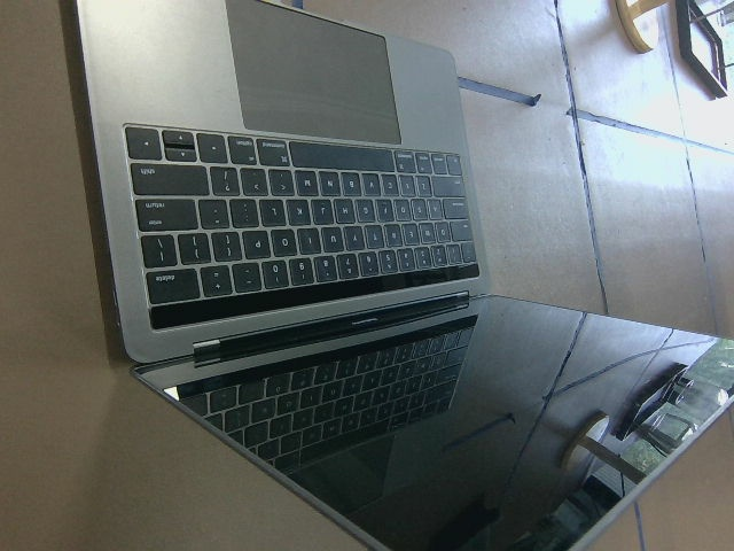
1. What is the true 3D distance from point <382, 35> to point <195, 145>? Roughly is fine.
About 191 mm.
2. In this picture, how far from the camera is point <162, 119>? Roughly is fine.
About 279 mm.
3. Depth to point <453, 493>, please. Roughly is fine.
About 160 mm.
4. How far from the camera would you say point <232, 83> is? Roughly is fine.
About 311 mm.
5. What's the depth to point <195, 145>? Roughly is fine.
About 292 mm.
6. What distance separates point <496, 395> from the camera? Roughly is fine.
About 239 mm.
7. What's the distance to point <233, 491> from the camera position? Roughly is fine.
About 289 mm.
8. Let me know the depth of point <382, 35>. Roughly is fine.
About 405 mm.
